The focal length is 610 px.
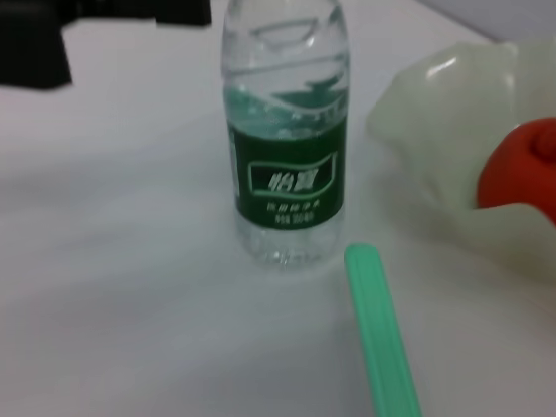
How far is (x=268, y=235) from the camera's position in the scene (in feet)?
1.03

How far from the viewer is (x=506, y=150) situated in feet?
1.08

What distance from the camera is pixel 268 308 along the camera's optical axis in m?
0.31

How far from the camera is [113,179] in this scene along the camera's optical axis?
402mm

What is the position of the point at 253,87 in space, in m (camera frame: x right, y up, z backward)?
(-0.011, 0.053, -0.268)

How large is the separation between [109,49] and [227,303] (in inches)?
13.74

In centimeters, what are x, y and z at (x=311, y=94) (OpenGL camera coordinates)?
(1.5, 5.0, -26.9)

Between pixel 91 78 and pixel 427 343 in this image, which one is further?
pixel 91 78

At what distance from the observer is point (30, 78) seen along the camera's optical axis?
0.23 meters

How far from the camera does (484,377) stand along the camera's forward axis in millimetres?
270

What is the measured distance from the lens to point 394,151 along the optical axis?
1.079 feet

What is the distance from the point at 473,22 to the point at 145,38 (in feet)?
1.01

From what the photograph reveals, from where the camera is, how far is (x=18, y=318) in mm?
308

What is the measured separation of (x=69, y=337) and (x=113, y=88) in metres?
0.27

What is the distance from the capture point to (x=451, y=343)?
0.29m

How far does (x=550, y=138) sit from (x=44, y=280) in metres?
0.28

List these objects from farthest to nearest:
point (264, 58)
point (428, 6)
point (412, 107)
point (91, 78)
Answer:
point (428, 6) → point (91, 78) → point (412, 107) → point (264, 58)

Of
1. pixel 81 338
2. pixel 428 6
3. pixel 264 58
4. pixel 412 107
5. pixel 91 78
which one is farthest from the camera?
pixel 428 6

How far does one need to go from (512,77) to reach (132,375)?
1.011 feet

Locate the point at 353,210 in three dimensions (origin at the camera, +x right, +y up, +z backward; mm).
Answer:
(45, -1, -367)

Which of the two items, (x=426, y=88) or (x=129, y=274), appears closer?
(x=129, y=274)

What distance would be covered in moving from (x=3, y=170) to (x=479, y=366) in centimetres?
32.4

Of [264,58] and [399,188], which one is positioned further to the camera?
[399,188]
